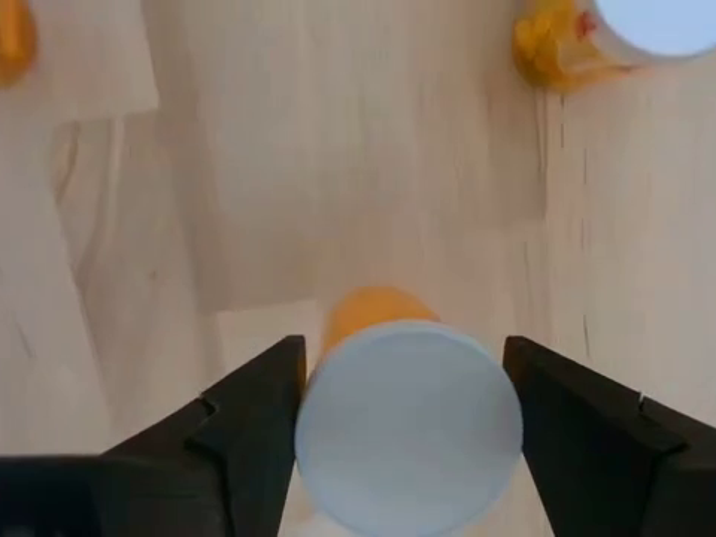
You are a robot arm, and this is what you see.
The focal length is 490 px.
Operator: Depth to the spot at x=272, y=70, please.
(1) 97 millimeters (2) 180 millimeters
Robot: 2
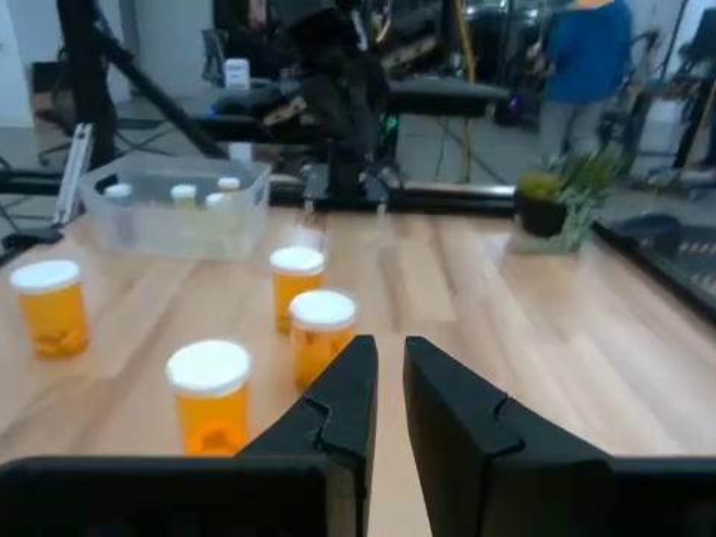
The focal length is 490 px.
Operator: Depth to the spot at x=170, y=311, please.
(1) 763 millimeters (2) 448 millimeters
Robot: 2
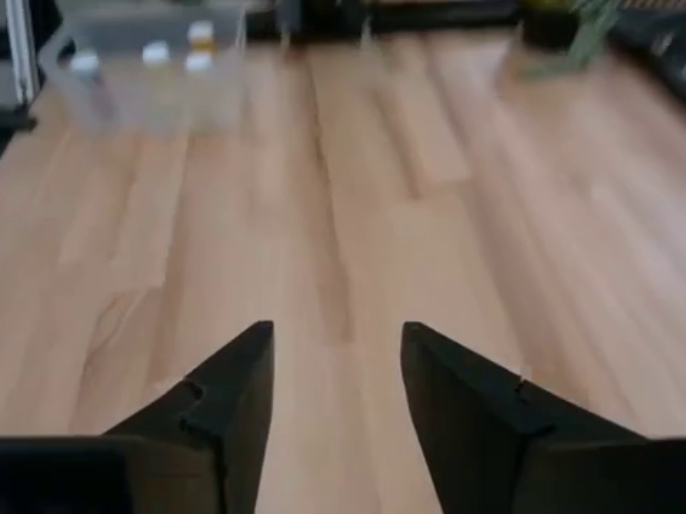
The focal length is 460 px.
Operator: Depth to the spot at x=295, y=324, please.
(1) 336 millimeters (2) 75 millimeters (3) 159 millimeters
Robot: 1
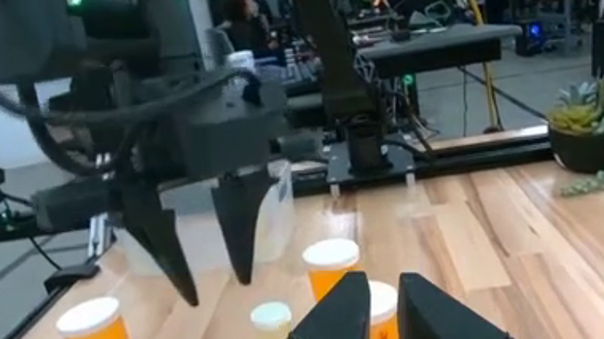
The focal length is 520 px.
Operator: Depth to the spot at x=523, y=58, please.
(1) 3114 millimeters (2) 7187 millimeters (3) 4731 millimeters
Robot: 3
